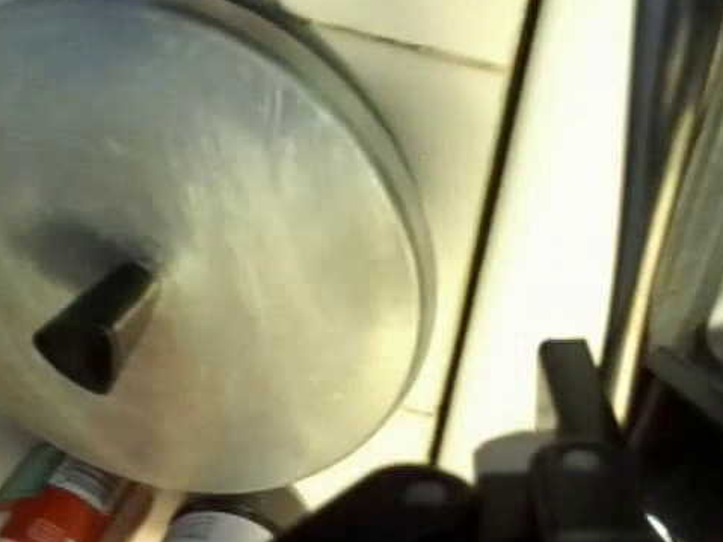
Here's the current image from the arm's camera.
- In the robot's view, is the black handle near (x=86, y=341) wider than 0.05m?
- no
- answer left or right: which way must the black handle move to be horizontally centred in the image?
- right
